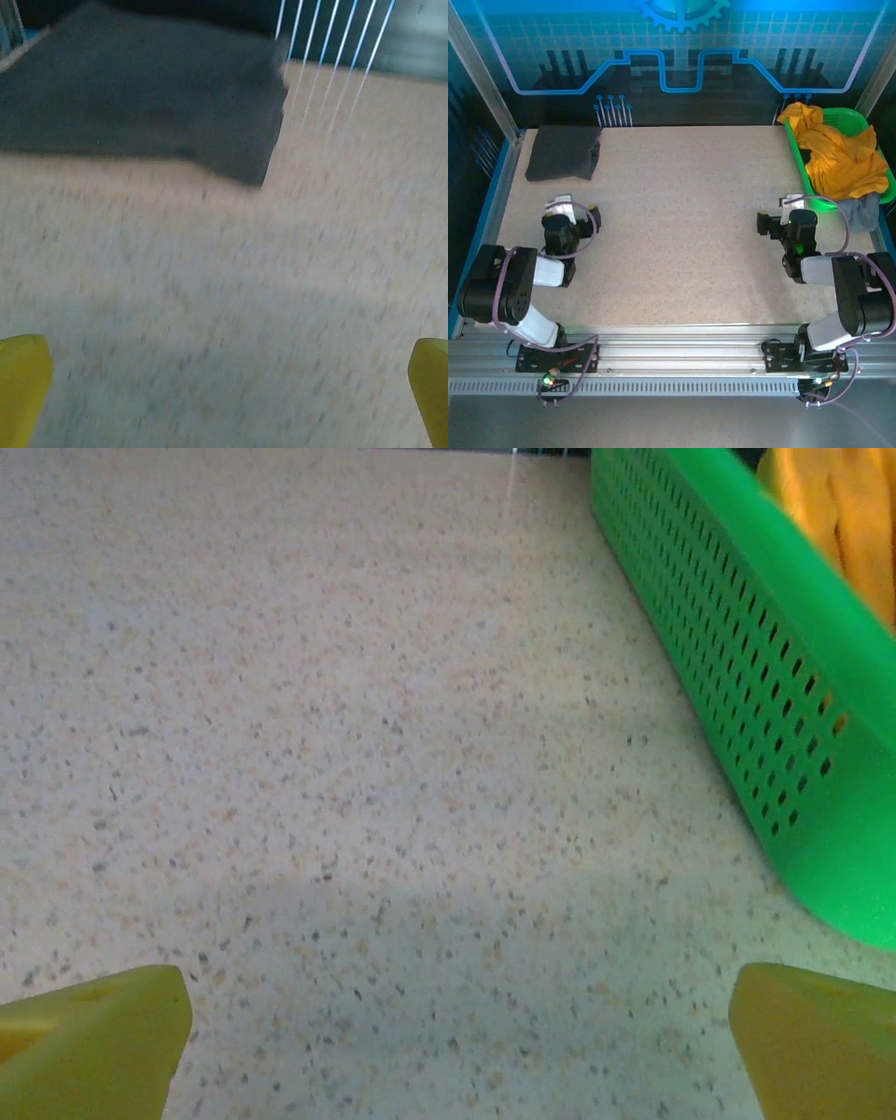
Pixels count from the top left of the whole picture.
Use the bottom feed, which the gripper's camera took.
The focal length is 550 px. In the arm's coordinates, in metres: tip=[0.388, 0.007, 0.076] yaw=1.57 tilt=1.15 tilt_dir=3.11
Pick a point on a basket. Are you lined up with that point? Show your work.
Basket: pixel (728, 657)
Spot straight below the gripper: (442, 1079)
Offset right in the image ≈ 0.096 m
Offset up in the image ≈ 0.122 m
Image right, in the arm's axes = (cos(yaw), sin(yaw)) = (cos(1.57), sin(1.57)) = (0.001, 1.000)
Image up, in the arm's axes = (-sin(yaw), cos(yaw)) = (-1.000, 0.001)
Move = offset right × image right + offset up × image up = 0.096 × (0.001, 1.000) + 0.122 × (-1.000, 0.001) = (-0.122, 0.096) m
Goal = tip + move = (0.388, 0.007) + (-0.122, 0.096) = (0.266, 0.103) m
Length of the move = √((-0.122)² + 0.096²) = 0.155 m
Lined up (within 0.02 m)? 0.155 ≥ 0.02, so no
